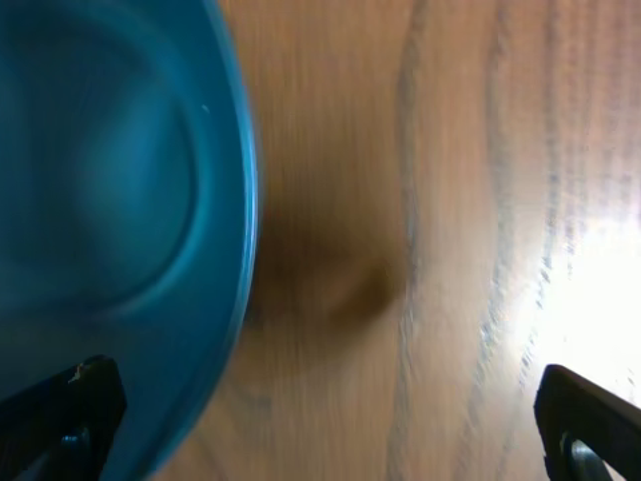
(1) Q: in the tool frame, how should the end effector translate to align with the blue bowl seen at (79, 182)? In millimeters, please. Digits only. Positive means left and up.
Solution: (82, 28)
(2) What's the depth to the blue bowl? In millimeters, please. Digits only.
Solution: 145
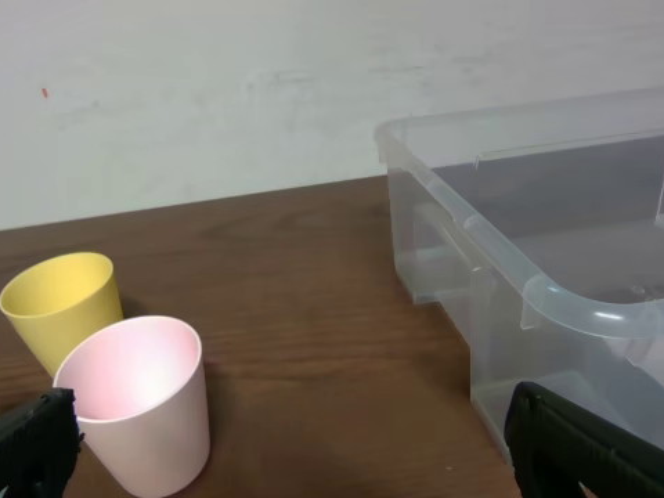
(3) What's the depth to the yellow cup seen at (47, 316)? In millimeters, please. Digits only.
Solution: 285
